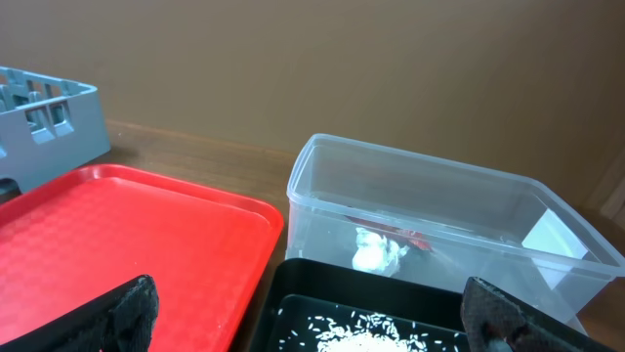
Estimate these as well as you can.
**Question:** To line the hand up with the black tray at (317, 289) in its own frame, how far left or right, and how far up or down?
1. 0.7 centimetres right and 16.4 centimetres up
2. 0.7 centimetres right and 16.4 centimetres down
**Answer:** 2

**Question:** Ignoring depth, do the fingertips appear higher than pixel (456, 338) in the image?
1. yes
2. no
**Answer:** 1

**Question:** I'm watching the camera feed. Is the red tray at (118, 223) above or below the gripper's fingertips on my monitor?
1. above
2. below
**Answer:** 1

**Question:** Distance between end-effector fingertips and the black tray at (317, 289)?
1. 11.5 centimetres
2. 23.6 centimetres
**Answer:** 2

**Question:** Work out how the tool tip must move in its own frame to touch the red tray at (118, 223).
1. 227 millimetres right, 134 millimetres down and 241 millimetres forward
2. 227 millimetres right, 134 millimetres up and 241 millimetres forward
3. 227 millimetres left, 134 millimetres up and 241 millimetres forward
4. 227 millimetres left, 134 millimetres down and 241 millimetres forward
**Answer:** 4

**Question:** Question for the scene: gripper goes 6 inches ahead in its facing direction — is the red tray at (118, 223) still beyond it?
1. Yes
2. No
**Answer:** 1

